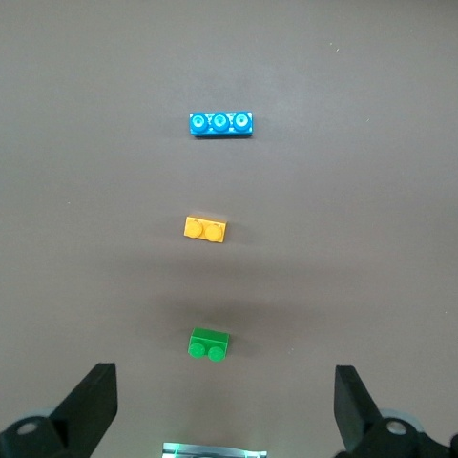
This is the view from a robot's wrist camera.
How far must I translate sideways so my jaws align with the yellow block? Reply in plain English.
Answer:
Around 6 centimeters left.
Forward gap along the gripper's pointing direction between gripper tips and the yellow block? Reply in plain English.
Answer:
Roughly 42 centimeters ahead of the tips.
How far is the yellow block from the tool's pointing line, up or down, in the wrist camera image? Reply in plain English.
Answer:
Approximately 3 centimeters up.
